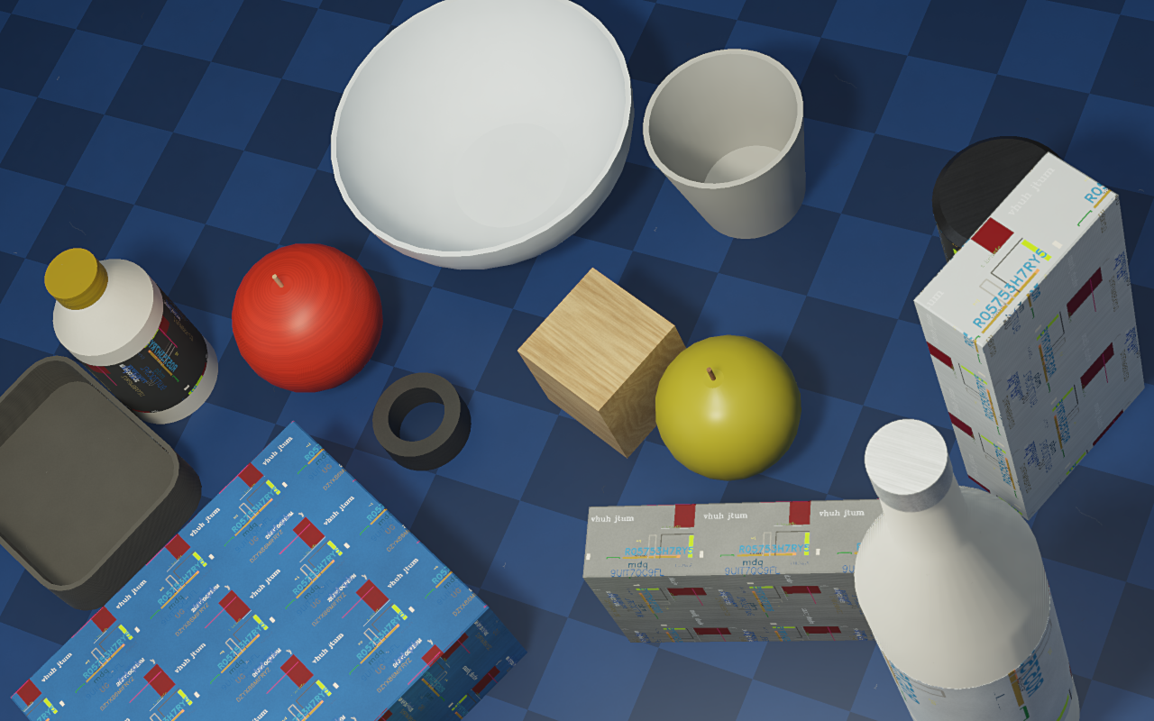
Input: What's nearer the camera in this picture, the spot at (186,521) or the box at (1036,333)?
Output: box at (1036,333)
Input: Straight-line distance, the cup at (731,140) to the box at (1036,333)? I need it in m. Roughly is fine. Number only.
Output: 0.31
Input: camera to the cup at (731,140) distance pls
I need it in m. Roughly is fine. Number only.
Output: 1.28
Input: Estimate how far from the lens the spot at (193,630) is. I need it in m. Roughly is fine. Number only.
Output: 1.17
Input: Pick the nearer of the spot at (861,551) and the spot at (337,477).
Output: spot at (861,551)
